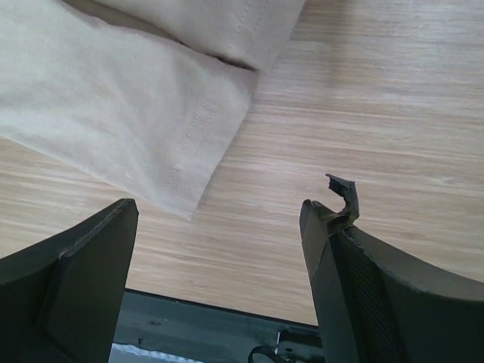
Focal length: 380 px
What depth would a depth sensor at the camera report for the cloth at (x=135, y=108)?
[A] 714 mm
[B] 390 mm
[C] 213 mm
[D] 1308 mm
[C]
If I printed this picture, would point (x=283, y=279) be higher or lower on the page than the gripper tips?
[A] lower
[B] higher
[A]
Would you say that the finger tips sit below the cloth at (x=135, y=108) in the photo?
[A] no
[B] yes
[B]
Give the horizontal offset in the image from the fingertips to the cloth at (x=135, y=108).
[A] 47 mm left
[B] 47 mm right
[A]
